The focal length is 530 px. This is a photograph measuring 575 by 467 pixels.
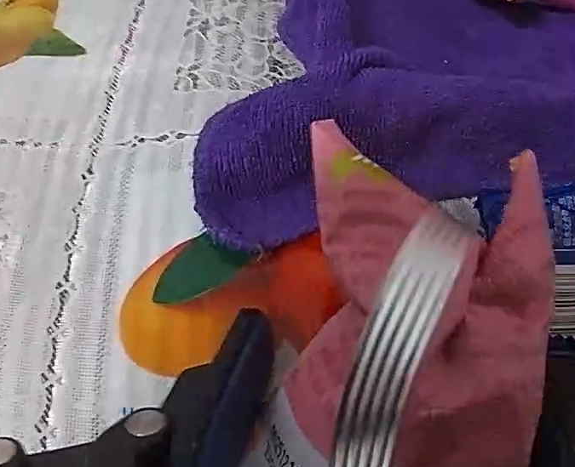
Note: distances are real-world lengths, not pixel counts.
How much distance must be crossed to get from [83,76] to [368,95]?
4.64 inches

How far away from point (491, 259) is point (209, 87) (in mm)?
128

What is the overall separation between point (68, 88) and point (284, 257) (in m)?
0.109

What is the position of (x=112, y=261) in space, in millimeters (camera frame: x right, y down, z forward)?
(-49, 8, 141)

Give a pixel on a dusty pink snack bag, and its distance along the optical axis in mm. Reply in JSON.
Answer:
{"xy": [435, 390], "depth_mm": 76}

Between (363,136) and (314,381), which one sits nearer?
(314,381)

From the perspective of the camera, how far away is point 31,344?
0.126 m

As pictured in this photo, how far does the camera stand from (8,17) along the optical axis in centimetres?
21.0

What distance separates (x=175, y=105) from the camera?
17.5 cm

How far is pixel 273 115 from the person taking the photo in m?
0.130

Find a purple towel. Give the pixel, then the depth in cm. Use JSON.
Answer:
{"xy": [418, 49], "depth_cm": 18.9}

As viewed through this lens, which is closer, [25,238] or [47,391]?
[47,391]

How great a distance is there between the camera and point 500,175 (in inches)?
5.70

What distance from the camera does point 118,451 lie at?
0.244 feet

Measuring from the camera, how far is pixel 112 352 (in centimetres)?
12.6

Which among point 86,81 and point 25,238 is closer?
point 25,238

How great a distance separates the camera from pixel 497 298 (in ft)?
0.269

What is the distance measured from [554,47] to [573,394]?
17.3cm

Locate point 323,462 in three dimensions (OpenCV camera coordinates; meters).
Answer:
(0.005, 0.040, 0.085)
